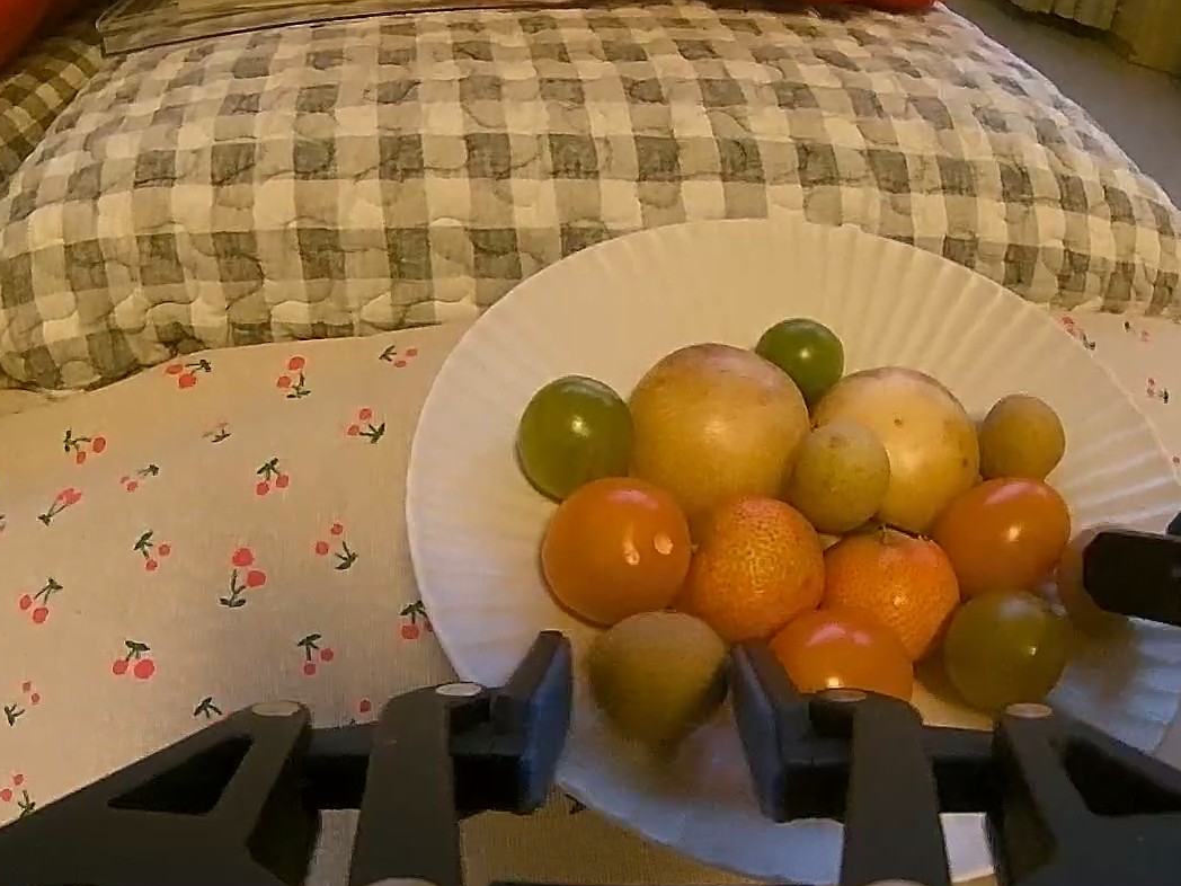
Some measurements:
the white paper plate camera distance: 9.9 in
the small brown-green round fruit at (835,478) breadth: 0.9 in
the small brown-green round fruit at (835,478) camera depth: 7.8 in
